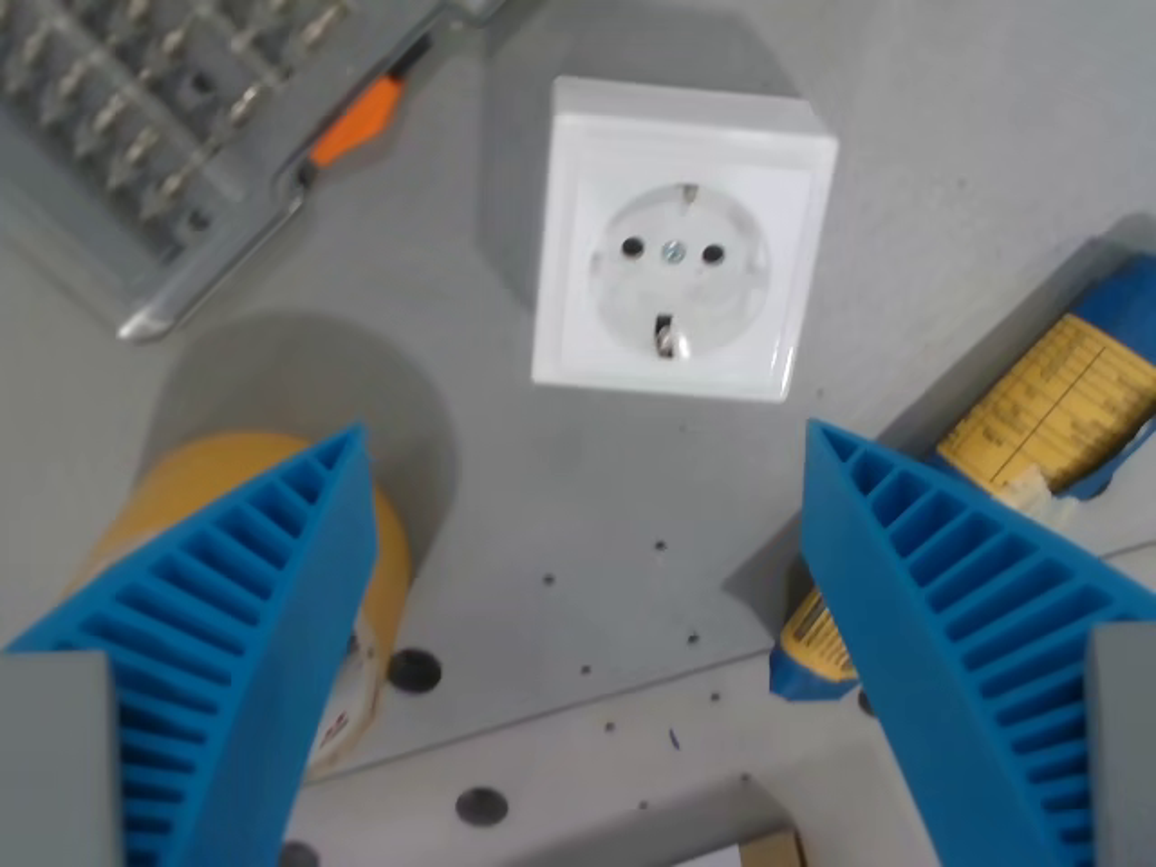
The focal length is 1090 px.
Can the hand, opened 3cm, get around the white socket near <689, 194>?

no

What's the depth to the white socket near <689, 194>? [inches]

Somewhere near 9.4in.

